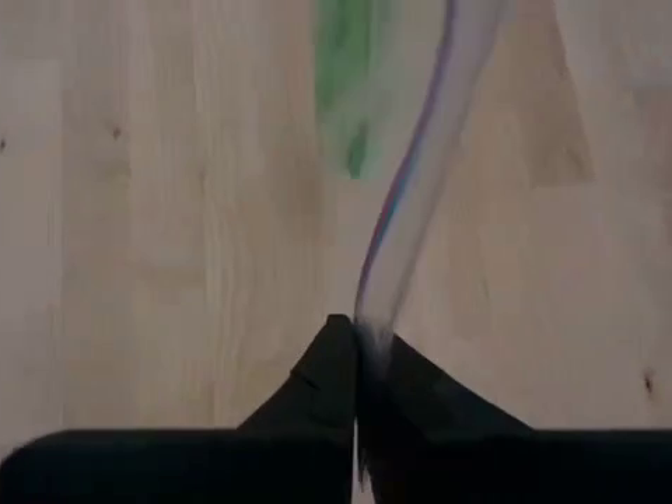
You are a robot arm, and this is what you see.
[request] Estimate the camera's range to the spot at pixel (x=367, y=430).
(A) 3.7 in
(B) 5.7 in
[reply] A
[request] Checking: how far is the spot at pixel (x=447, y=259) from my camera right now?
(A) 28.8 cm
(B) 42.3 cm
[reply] A
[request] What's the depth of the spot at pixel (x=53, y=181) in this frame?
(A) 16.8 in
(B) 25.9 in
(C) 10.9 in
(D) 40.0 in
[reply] C
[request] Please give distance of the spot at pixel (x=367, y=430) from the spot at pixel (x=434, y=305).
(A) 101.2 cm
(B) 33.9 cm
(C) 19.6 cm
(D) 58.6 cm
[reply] C
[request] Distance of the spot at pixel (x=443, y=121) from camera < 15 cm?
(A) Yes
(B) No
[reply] B
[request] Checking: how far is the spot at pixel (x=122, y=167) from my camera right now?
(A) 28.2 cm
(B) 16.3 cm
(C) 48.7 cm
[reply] A
